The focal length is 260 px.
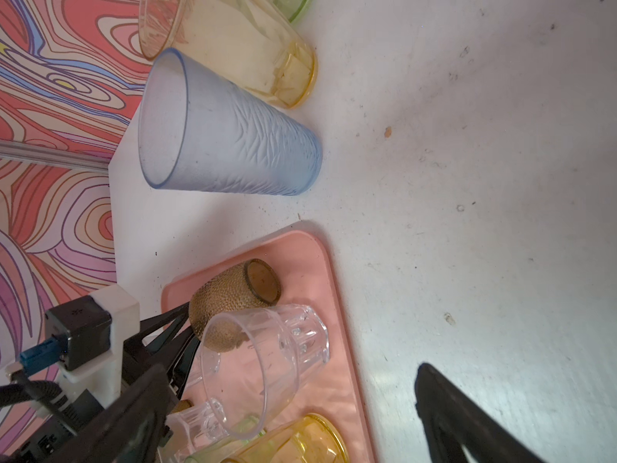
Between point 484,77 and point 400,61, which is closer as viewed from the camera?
point 484,77

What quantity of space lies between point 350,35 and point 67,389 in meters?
0.338

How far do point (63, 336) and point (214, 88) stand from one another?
16.7 cm

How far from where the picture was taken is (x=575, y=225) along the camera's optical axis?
15.0 cm

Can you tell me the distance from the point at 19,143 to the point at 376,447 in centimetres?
101.0

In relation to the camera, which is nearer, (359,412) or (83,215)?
(359,412)

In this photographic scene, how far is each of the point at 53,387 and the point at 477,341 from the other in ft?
0.893

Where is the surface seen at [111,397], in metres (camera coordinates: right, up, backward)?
(-0.150, -0.118, -0.184)

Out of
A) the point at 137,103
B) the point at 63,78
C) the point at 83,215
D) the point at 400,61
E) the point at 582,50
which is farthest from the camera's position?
the point at 83,215

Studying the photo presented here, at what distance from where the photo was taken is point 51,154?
26.77 inches

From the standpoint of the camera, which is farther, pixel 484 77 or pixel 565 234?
pixel 484 77

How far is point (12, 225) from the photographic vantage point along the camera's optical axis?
59.6 cm

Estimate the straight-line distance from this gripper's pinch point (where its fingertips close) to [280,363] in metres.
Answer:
0.097

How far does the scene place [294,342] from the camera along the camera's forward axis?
0.205 meters

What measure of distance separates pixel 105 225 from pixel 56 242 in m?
0.125

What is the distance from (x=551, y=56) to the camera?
156 millimetres

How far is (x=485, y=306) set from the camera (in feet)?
0.569

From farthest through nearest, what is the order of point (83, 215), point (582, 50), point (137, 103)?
point (83, 215) → point (137, 103) → point (582, 50)

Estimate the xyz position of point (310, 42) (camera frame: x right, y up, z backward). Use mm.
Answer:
(1, 179, -262)

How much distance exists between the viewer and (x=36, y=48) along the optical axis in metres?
0.452

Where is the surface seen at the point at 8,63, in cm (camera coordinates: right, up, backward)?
(-59.4, 31.2, -46.2)

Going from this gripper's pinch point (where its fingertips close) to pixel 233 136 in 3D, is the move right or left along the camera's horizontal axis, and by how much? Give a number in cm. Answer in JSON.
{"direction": "left", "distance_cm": 4.0}

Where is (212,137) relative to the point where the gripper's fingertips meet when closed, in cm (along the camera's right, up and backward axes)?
(-4.9, 10.4, -5.8)

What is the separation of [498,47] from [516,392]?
19.6 cm

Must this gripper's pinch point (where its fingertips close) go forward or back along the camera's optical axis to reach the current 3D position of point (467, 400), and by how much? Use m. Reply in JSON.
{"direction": "back", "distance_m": 0.018}

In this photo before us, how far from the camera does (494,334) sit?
0.171 metres

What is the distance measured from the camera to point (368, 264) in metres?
0.222
